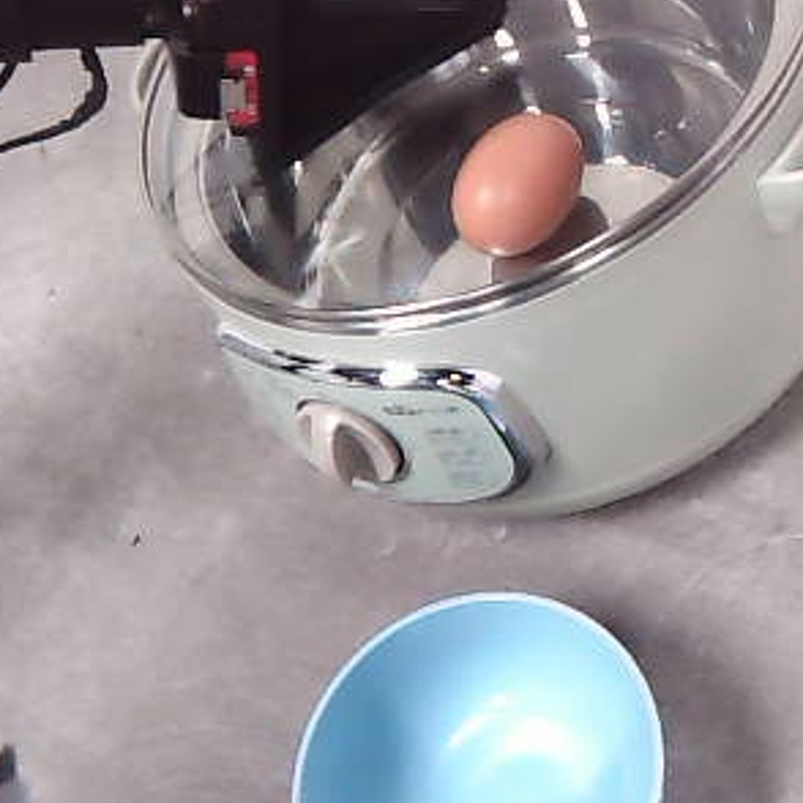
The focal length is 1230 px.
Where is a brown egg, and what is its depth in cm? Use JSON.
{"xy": [514, 189], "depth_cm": 44.7}
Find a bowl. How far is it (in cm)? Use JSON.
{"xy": [479, 777], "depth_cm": 42.3}
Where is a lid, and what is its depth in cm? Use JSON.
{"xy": [662, 6], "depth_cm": 47.6}
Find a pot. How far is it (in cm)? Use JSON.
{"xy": [553, 381], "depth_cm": 37.9}
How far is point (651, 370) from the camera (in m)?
0.39
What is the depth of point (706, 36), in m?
0.47
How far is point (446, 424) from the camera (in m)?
0.39
